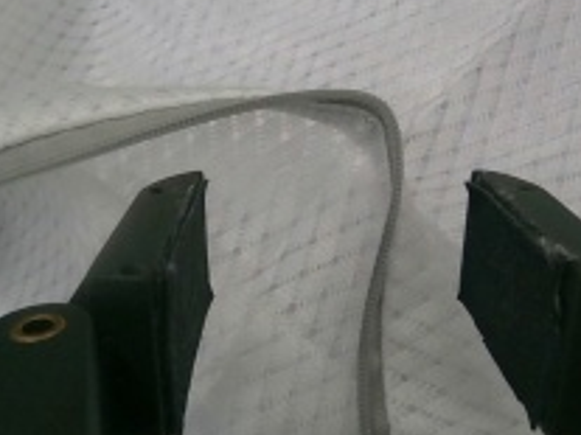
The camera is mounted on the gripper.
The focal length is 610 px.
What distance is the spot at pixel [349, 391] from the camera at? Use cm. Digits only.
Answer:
13.3
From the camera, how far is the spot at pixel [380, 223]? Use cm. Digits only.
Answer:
14.6
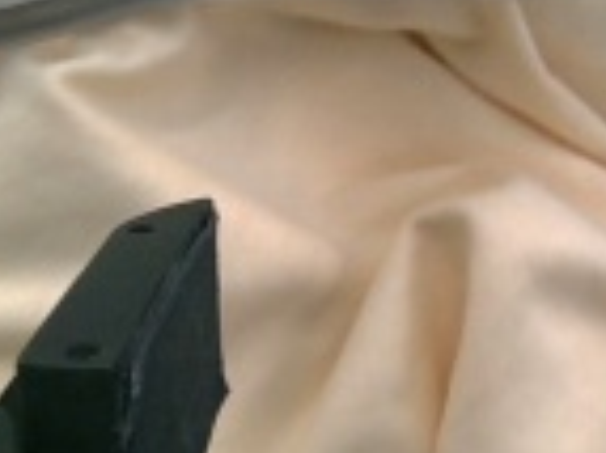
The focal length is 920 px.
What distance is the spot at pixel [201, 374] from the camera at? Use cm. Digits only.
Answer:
9.0
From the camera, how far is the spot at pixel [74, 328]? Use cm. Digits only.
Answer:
7.4
